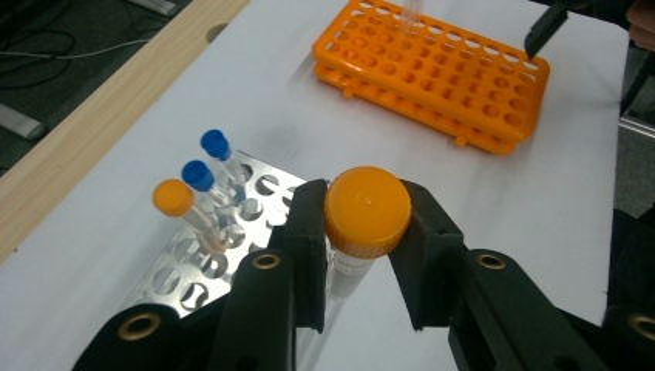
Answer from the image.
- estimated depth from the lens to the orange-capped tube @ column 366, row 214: 89 mm.
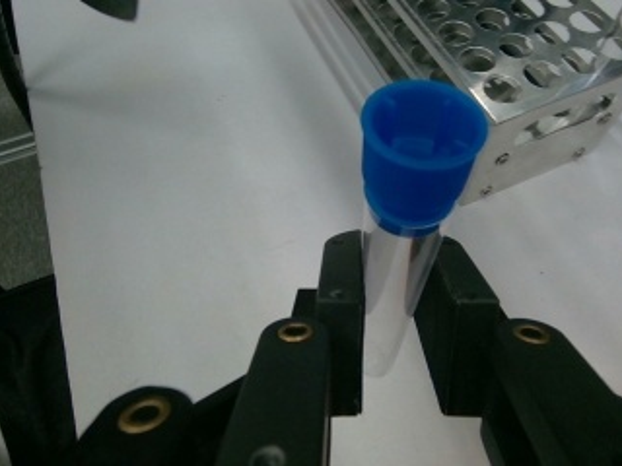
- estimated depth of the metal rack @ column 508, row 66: 205 mm.
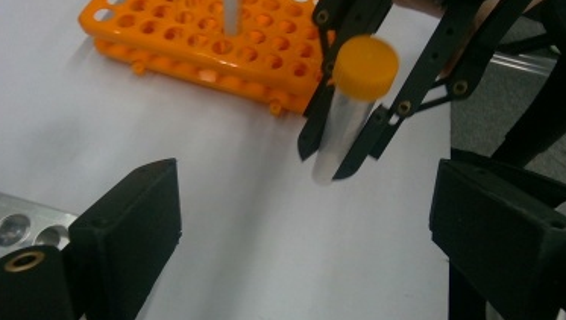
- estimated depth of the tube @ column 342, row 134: 140 mm.
